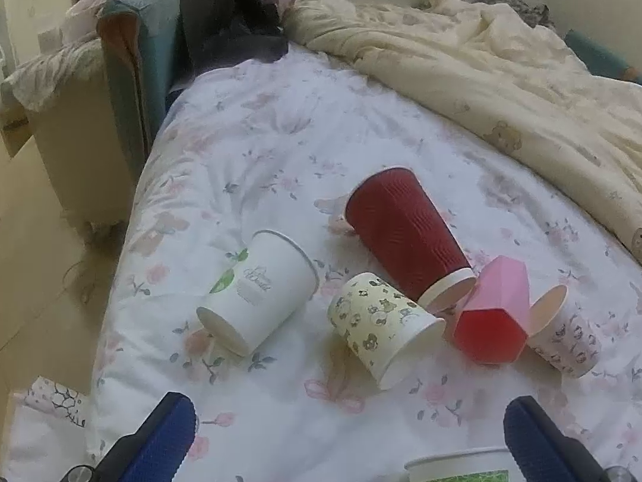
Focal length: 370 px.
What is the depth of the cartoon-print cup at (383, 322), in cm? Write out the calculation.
Real size ≈ 5.5 cm
Endpoints: (353, 351), (408, 298)
Size in the image = √((408 − 353)² + (351 − 298)²) = 76 px
Distance from the camera = focal length × real size / size in the image = 370 × 5.5 / 76 = 26.8 cm
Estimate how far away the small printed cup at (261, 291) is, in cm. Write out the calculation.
Real size ≈ 9.4 cm
Endpoints: (221, 343), (298, 245)
Size in the image = √((298 − 221)² + (343 − 245)²) = 125 px
Distance from the camera = focal length × real size / size in the image = 370 × 9.4 / 125 = 27.8 cm
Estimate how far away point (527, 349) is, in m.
0.321
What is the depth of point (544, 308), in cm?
31.1
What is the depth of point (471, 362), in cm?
31.0
